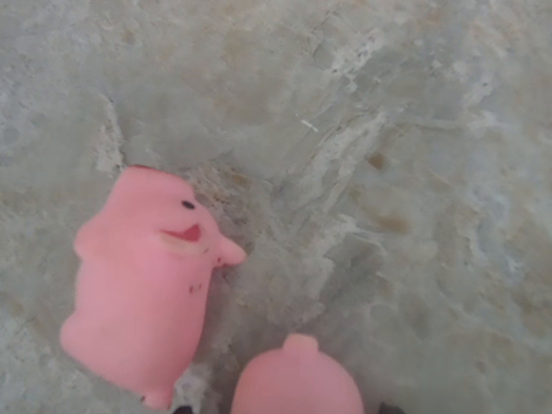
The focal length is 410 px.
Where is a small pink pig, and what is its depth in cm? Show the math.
Position in the image: (150, 248)
Endpoints: (74, 246), (204, 312)
Apparent span = sqrt((204 - 74)^2 + (312 - 246)^2) = 146 px
True span ≈ 3.2 cm
Depth = focal length * true span / apparent span = 410 * 3.2 / 146 = 9.0 cm
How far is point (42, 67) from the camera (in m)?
0.134
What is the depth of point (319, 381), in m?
0.087
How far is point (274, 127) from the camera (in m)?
0.122
